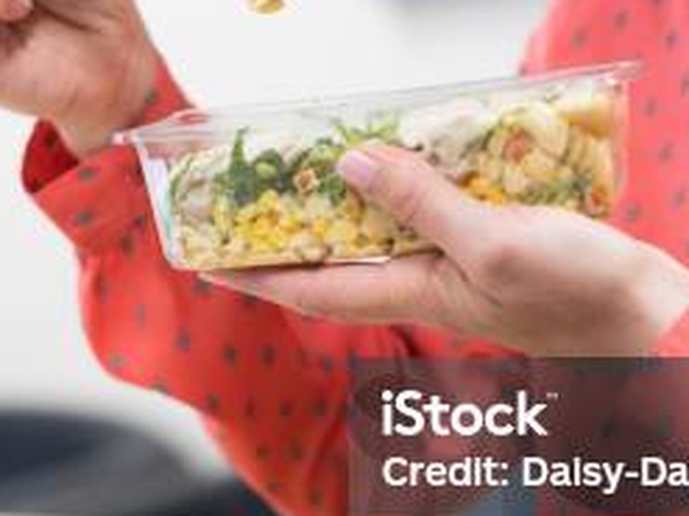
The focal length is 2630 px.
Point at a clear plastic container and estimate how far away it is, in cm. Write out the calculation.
Position in the image: (322, 218)
Opposite edges: (154, 202), (623, 124)
Size in pixels = √((623 − 154)² + (202 − 124)²) = 475 px
Actual size ≈ 16.0 cm
Depth = focal length × actual size / size in pixels = 2630 × 16.0 / 475 = 88.6 cm
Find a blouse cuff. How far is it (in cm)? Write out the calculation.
Position in the image: (96, 179)
Opposite edges: (54, 224), (179, 87)
Size in pixels = √((179 − 54)² + (224 − 87)²) = 185 px
Actual size ≈ 7.3 cm
Depth = focal length × actual size / size in pixels = 2630 × 7.3 / 185 = 103.8 cm
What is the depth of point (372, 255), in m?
0.88
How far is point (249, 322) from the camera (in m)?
1.05
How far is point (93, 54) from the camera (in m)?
1.01
